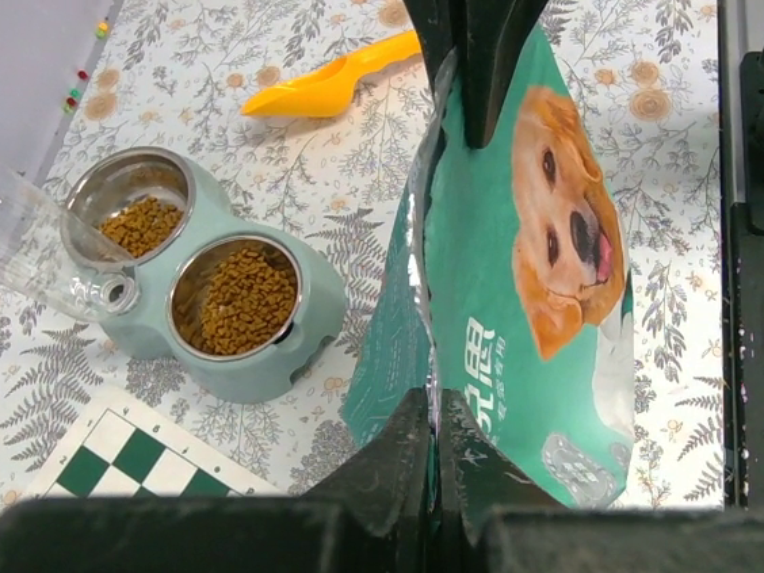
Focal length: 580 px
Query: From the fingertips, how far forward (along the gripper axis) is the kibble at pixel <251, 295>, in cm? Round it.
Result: Estimated 28 centimeters.
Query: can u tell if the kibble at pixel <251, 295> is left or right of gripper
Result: Left, as far as I can tell.
